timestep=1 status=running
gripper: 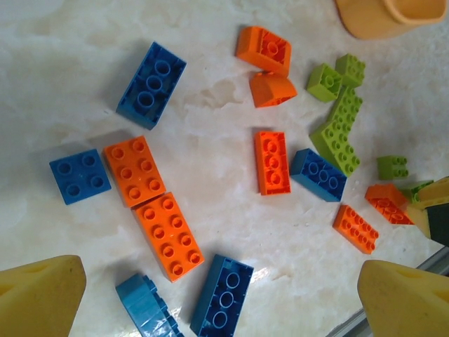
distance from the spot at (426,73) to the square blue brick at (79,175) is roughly 557 millimetres
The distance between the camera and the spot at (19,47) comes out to 199 millimetres.
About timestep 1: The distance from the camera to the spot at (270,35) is 285 millimetres.
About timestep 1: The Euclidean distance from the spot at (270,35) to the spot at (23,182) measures 259 millimetres.
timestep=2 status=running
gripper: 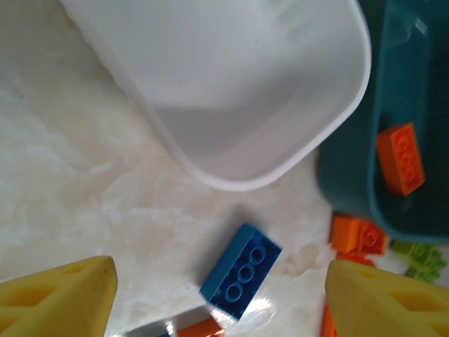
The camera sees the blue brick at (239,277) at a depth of 205 millimetres.
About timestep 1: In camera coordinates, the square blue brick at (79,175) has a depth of 190 millimetres.
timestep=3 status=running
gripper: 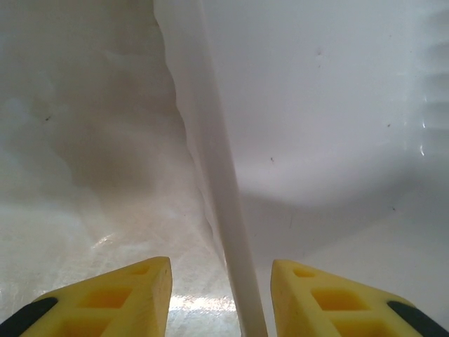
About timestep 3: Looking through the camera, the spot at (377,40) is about 137 millimetres away.
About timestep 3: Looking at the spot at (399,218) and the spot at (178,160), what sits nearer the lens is the spot at (178,160).
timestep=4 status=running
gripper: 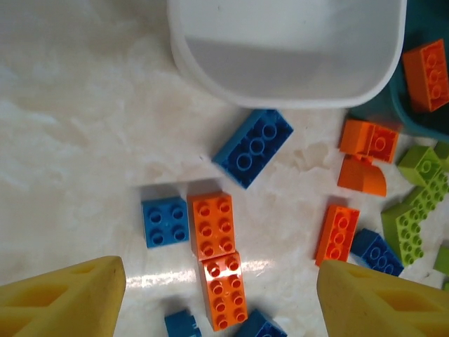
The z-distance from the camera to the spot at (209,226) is 213 millimetres.
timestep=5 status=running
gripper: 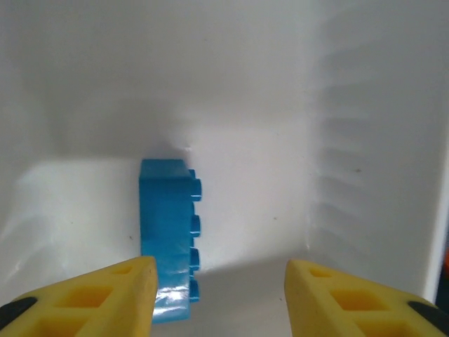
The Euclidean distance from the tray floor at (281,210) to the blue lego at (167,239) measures 76 millimetres.
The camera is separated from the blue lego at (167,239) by 104 millimetres.
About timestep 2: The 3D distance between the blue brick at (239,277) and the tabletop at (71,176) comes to 137 millimetres.
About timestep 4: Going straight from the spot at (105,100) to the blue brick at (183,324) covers 182 millimetres.
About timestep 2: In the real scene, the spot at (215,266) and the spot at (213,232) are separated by 26 millimetres, point to point.
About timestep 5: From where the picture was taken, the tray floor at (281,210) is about 157 millimetres away.
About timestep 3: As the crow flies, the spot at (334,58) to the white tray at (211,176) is 82 millimetres.
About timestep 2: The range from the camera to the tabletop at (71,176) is 177 millimetres.
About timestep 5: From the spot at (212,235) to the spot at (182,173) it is 54 millimetres.
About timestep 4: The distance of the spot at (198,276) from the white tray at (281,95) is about 162 millimetres.
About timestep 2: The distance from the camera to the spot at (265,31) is 226 millimetres.
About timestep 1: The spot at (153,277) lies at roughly 224 millimetres from the camera.
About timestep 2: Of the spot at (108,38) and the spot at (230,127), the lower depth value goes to the spot at (108,38).
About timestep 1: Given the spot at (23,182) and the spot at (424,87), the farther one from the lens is the spot at (424,87).
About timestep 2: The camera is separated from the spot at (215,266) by 215 millimetres.
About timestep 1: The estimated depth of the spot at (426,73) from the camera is 467 millimetres.
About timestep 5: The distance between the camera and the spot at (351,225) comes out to 133 millimetres.
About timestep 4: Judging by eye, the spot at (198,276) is 237 millimetres from the camera.
